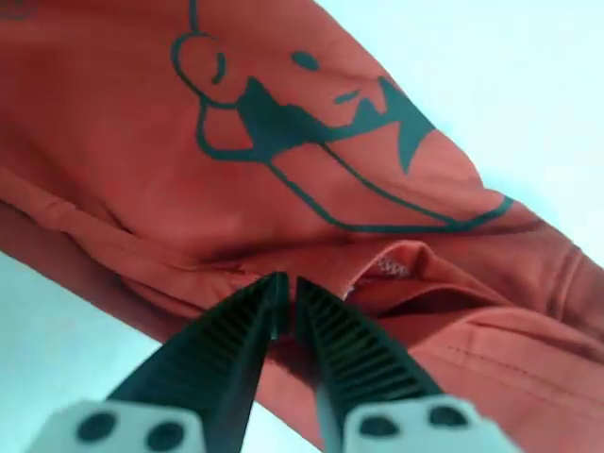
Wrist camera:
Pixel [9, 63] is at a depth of 14.0 cm.
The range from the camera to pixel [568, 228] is 16.7 cm.
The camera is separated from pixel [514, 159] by 16.2 cm.
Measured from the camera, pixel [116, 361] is 15.8 cm away.
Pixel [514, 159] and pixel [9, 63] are 18.0 cm apart.
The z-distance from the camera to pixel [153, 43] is 14.6 cm.
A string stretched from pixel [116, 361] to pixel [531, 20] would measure 19.7 cm.
